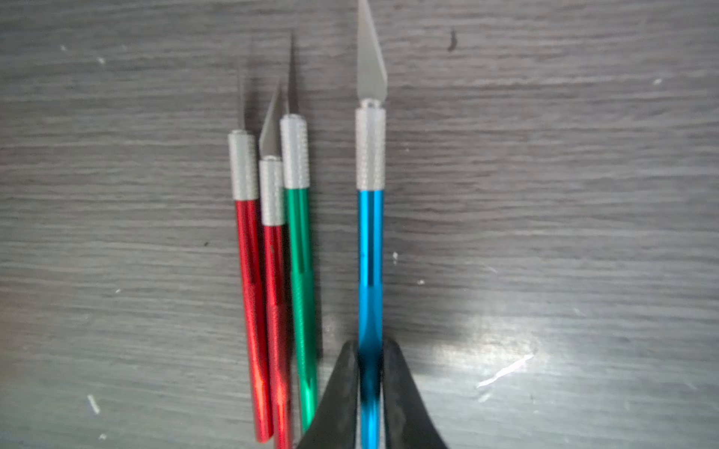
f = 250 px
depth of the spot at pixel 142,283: 0.10 meters.
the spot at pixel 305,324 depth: 0.09 meters.
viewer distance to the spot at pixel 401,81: 0.07 meters.
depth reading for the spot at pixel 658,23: 0.07 meters.
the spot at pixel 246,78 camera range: 0.08 meters.
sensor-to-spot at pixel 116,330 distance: 0.10 meters.
